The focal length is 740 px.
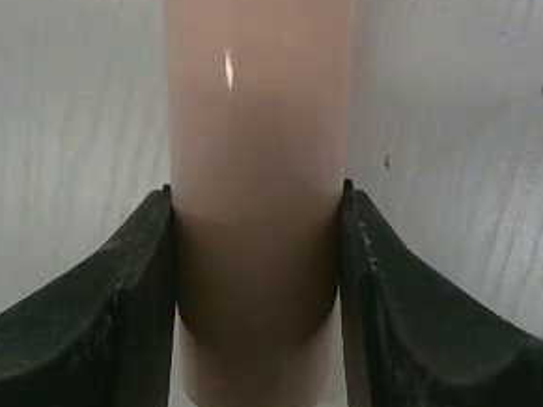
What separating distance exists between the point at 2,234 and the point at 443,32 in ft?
0.341

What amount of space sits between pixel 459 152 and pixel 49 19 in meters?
0.088

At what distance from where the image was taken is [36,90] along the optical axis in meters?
0.152

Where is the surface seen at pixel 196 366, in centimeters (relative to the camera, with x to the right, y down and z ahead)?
(-1.4, 3.0, 14.1)

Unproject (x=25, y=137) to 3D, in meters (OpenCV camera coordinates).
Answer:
(-0.052, -0.014, 0.156)

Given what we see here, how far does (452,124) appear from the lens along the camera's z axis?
0.147 m

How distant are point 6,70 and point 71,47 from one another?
1.5cm

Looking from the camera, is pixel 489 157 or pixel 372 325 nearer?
pixel 372 325

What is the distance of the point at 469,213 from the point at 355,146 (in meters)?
0.028

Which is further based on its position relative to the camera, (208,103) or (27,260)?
(27,260)

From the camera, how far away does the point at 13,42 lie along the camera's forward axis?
149mm

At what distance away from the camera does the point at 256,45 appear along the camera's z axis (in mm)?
107

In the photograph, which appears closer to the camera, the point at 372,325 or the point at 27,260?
the point at 372,325

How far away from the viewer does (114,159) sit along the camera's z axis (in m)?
0.156

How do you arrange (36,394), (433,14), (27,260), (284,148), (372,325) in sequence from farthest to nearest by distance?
(27,260) → (433,14) → (284,148) → (372,325) → (36,394)

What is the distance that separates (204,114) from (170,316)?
0.122ft

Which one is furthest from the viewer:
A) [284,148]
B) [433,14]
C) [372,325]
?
[433,14]

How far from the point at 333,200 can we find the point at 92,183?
0.194ft

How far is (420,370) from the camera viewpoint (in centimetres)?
6.2

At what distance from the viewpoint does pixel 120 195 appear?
159 millimetres

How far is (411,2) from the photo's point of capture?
5.47 inches

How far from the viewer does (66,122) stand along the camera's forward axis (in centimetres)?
15.4

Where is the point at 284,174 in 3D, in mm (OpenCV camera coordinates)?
(2, -5, 117)
